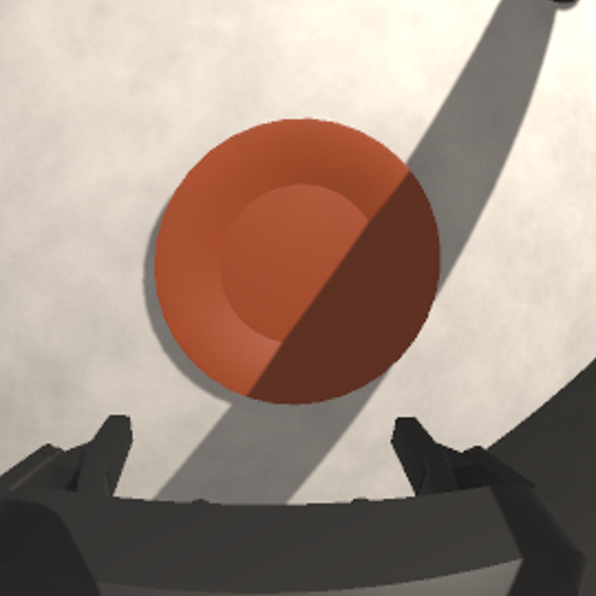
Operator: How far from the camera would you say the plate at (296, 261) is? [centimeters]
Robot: ~29.3 cm
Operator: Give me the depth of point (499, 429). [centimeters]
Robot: ~37.0 cm
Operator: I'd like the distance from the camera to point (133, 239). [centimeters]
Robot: ~27.4 cm
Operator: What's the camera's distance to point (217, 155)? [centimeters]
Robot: ~25.4 cm
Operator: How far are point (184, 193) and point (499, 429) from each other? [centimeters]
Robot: ~33.5 cm
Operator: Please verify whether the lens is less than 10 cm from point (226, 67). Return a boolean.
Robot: False
